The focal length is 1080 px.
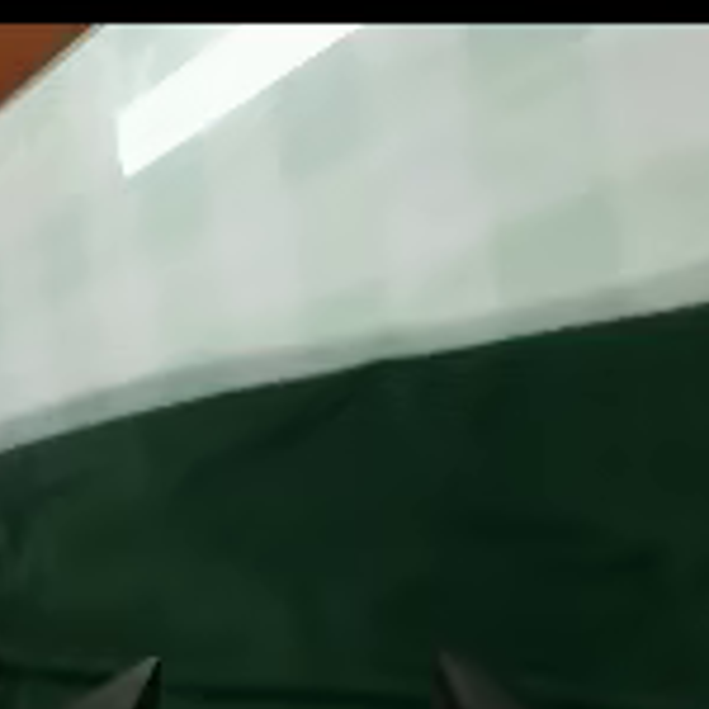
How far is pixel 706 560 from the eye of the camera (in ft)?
0.861

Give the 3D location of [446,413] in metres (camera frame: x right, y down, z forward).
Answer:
(0.026, 0.017, 0.314)

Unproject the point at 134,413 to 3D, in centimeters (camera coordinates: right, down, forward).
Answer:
(-8.4, 2.2, 40.8)

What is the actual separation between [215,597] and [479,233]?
0.150m

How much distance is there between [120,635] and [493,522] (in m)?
0.166

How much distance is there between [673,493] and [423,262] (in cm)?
10.4

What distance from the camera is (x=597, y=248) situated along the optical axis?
290mm

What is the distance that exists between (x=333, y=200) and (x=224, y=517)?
11.1 centimetres

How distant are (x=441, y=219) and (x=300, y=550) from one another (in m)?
0.111

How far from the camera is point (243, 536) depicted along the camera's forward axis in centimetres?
35.9

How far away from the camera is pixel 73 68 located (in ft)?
1.525

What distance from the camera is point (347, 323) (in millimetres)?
352

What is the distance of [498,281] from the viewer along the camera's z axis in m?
0.311

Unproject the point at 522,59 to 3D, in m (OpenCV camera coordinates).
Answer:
(0.045, -0.079, 0.308)

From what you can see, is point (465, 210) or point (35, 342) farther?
point (35, 342)

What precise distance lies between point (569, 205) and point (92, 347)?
0.233 metres

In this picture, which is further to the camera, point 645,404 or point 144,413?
point 144,413

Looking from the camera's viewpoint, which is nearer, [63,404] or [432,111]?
[432,111]

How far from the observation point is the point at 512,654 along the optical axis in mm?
292

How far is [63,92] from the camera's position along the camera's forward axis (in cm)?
47.0

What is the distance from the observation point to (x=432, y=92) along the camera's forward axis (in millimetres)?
330
